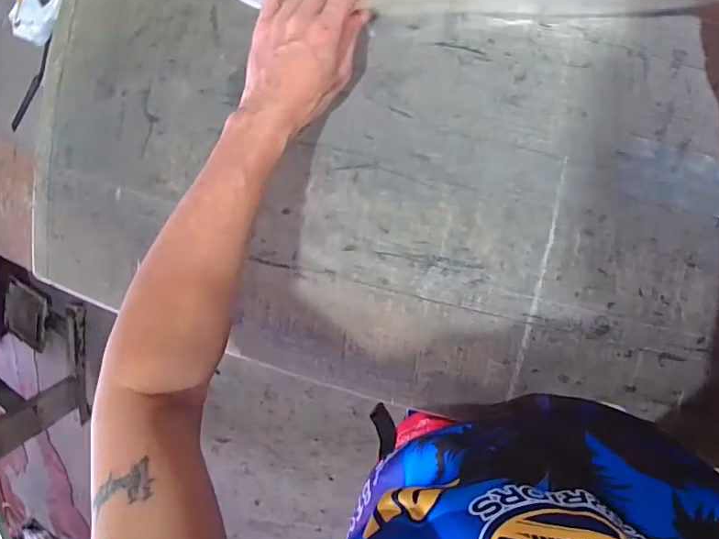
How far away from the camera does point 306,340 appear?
56.9cm

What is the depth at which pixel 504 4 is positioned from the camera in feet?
1.439

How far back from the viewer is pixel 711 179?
0.419m

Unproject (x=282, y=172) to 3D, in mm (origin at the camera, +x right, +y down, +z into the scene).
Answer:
(-78, -91, 543)

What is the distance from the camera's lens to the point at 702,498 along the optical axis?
0.845ft

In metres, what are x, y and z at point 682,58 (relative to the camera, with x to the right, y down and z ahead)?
(0.268, -0.184, 0.401)

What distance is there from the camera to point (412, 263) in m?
0.518

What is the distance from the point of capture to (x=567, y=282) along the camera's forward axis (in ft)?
1.580

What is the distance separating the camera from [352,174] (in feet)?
1.694

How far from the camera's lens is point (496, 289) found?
1.645 feet

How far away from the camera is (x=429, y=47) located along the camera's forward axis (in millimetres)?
469

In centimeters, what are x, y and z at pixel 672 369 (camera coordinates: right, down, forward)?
(29.0, 10.1, 47.0)
